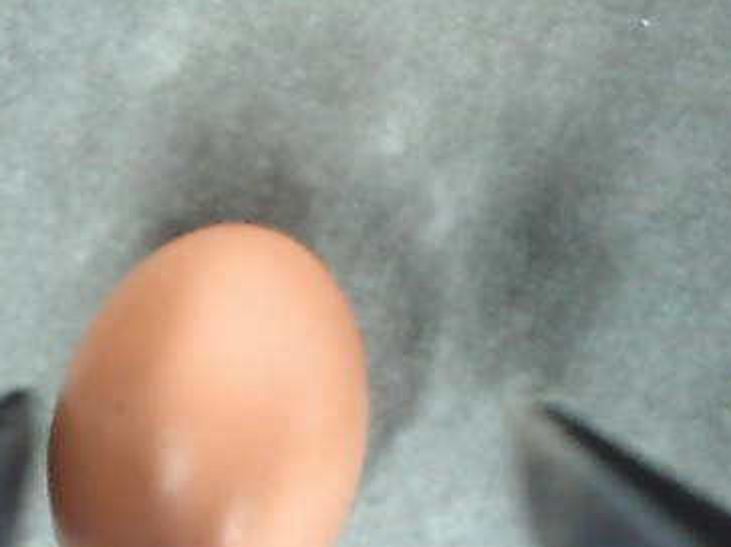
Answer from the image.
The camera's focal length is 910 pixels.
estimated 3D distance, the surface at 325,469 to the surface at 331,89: 6.0 cm
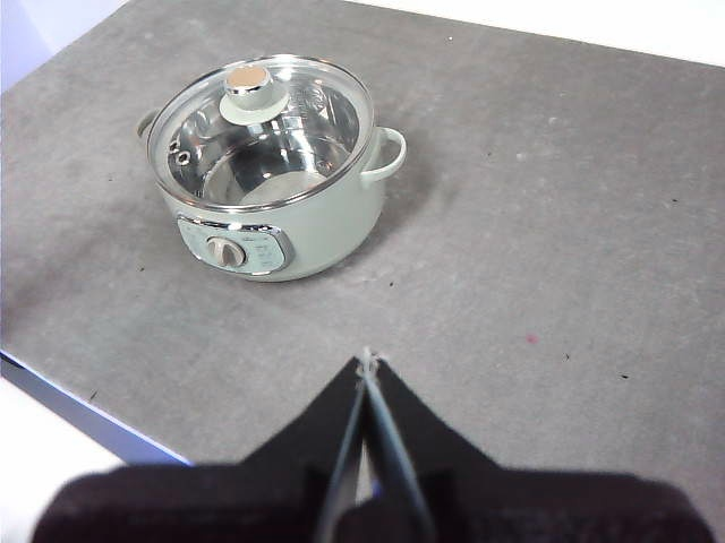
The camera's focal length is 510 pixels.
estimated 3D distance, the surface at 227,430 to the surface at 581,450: 32.2 cm
